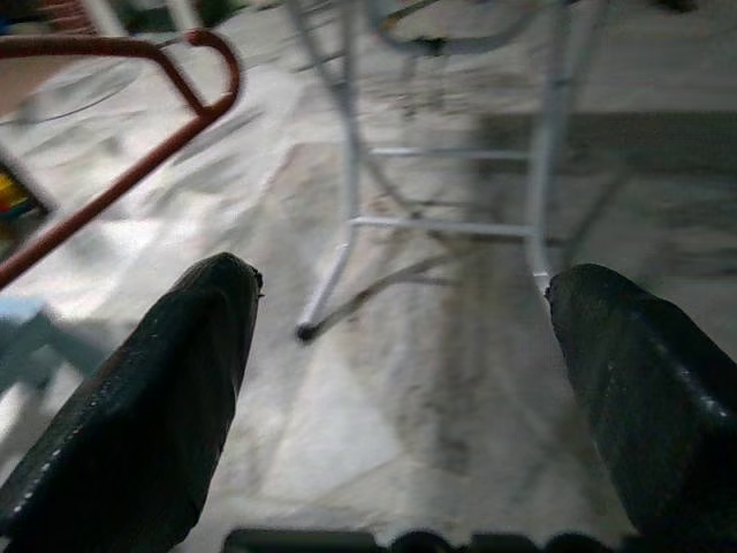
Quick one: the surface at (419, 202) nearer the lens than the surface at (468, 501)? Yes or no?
No
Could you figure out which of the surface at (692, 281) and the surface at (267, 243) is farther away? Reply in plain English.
The surface at (267, 243) sits farther back.
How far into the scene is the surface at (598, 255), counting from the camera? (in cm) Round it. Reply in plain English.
Around 91 centimeters.
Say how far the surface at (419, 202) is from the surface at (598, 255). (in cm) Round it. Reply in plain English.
Around 40 centimeters.
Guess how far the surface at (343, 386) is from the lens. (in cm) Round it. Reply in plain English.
Its depth is about 83 centimeters.
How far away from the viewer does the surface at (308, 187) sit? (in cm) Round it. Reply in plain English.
It's about 118 centimeters away.
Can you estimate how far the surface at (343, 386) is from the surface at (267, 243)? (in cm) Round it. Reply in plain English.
roughly 41 centimeters
